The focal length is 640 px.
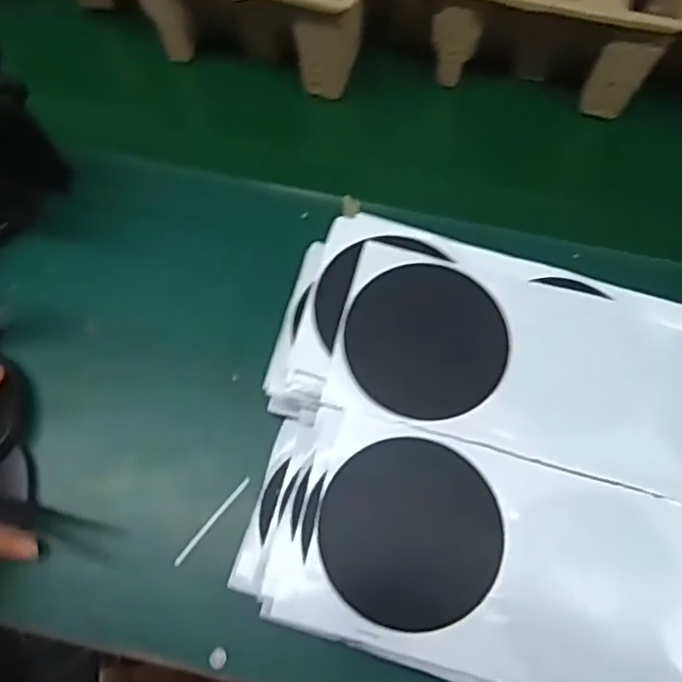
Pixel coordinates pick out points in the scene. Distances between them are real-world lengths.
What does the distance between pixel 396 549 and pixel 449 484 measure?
0.044 metres

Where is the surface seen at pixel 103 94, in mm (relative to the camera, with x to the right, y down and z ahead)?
(-235, -243, 634)

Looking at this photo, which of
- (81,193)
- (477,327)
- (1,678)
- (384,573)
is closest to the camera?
(384,573)

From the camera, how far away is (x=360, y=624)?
1.057 ft

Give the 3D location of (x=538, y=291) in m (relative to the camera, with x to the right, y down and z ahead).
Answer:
(0.117, -0.029, 0.381)

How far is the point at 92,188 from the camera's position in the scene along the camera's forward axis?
1.675 feet

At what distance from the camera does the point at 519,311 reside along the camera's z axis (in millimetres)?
376

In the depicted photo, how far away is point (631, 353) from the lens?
371 mm

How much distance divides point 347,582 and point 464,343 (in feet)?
0.482

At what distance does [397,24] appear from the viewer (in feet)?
1.827

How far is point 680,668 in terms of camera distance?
31.7 cm

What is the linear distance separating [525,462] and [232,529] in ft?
0.641

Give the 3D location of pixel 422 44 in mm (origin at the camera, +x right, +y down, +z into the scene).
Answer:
(71, -259, 561)

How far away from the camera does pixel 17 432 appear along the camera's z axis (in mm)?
434

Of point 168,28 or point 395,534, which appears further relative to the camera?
point 168,28

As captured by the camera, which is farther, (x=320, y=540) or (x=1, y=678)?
(x=1, y=678)

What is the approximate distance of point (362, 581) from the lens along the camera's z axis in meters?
0.329

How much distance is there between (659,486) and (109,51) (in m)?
0.609

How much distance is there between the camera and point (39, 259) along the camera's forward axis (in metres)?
0.488

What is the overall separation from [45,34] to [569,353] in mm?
567

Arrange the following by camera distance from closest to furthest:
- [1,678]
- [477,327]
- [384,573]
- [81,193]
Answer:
1. [384,573]
2. [477,327]
3. [81,193]
4. [1,678]

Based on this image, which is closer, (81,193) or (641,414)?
(641,414)

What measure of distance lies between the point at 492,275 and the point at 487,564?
0.165 metres
